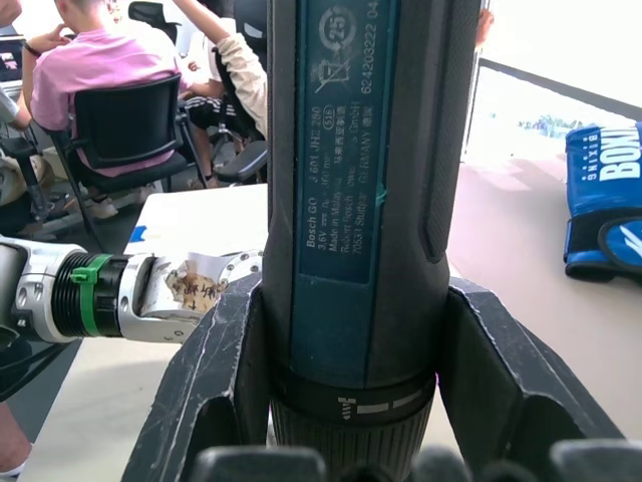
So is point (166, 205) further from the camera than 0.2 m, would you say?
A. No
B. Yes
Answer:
B
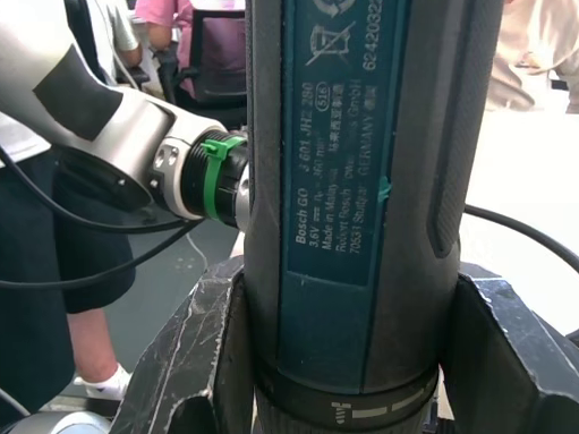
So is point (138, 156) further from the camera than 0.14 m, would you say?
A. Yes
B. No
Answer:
A
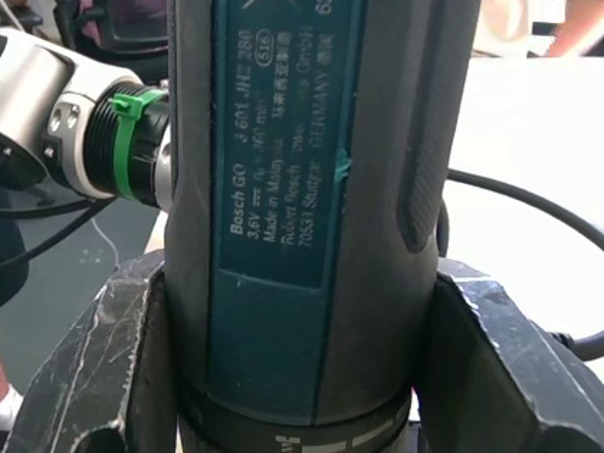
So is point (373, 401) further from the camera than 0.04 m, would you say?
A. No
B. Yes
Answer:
B
